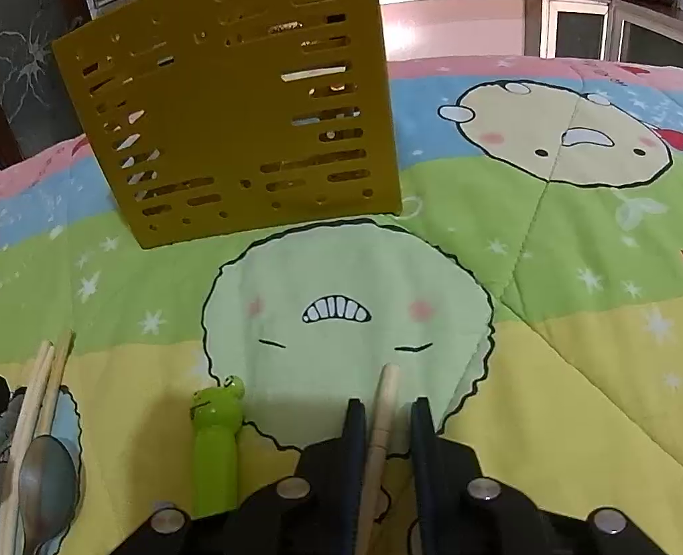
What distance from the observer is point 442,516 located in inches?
2.62

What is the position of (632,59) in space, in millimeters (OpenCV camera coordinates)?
(988, -798, 1034)

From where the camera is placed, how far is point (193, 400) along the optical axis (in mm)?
135

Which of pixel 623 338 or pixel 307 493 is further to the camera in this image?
pixel 623 338

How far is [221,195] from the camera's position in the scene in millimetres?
199

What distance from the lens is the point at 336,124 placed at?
0.173 meters

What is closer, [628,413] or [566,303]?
[628,413]

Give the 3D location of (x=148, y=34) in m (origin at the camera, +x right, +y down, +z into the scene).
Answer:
(-0.086, -0.105, 0.142)

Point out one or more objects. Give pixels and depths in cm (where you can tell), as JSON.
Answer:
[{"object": "single chopstick", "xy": [377, 453], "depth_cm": 11.7}, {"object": "metal spoon", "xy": [47, 484]}]

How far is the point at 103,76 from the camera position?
15.3 cm

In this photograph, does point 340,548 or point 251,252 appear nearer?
point 340,548

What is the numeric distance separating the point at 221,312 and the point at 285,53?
0.361 ft

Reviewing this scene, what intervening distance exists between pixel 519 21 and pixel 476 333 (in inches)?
53.30

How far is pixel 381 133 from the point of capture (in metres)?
0.175

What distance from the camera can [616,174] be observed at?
0.603 ft

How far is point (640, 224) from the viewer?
15.6 centimetres

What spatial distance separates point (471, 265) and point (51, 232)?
0.978 feet

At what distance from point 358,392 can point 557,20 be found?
4.702 feet
